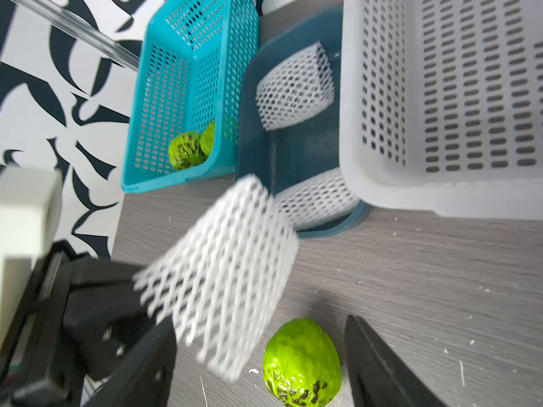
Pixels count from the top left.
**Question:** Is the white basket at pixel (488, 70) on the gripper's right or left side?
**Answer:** To bring the tool in line with the white basket at pixel (488, 70), nudge it right.

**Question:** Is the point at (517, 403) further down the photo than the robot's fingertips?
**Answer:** Yes.

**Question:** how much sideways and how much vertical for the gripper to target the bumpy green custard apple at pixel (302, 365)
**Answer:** The end effector points straight at the bumpy green custard apple at pixel (302, 365) after shifting 3.2 cm right and 14.6 cm down.

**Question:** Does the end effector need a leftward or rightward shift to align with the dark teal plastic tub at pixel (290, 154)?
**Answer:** With respect to the fingers, the dark teal plastic tub at pixel (290, 154) is located on the right.

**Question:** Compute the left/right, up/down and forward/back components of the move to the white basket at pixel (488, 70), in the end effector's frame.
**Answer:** Measured from the fingertips in the gripper's own frame, the white basket at pixel (488, 70) lies 20.3 cm right, 7.3 cm up and 18.8 cm forward.

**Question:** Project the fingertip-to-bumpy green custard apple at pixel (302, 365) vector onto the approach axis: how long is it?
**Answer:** Only counting the approach direction, the bumpy green custard apple at pixel (302, 365) is forward of the fingertip plane by 7.0 cm.

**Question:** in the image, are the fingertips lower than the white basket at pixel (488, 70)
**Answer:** Yes.

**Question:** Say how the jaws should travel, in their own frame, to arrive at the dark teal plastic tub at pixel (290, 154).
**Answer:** In the gripper frame, the offset from the fingertips to the dark teal plastic tub at pixel (290, 154) is 3.2 cm right, 3.4 cm down and 27.3 cm forward.

